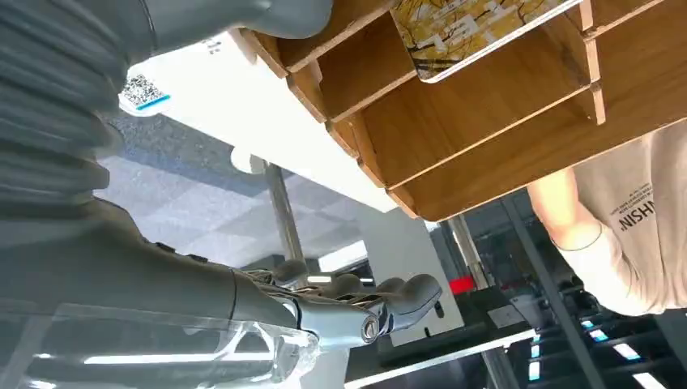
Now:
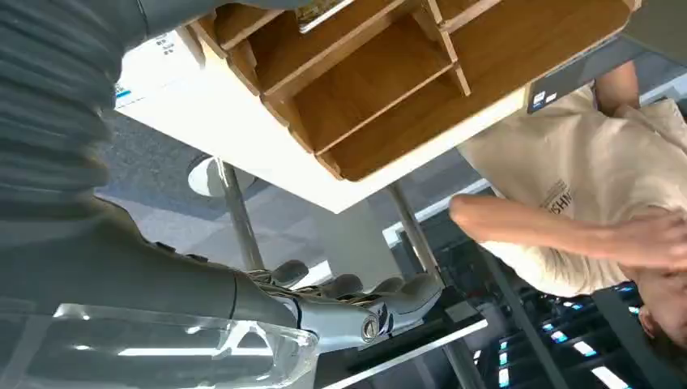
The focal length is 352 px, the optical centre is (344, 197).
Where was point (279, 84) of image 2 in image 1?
[351, 109]
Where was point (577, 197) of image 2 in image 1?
[659, 207]
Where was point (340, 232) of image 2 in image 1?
[381, 222]
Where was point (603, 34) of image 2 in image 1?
out of view
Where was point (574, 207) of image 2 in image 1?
[654, 218]
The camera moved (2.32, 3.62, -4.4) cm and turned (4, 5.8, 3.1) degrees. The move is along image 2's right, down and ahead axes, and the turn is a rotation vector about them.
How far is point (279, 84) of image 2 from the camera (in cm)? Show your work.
Match in image 1: (351, 109)
Lens distortion: small
Corrected for the turn = (351, 109) rotated by (-4, -5.8, -3.1) degrees = (311, 135)
Parallax in y = 135 - 84 = 51 px
Pixels from centre = 135 - 197 = -62 px
Depth = (focal length * move down - pixels from centre * move ahead) / parallax = (352 * 3.62 - (-62) * (-4.4)) / 51 = (1274.24 - 272.8) / 51 = 1001.44 / 51 = 19.6 cm
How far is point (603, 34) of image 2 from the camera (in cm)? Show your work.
Match in image 1: out of view, so can't triangulate
Depth ≈ 19.9 cm
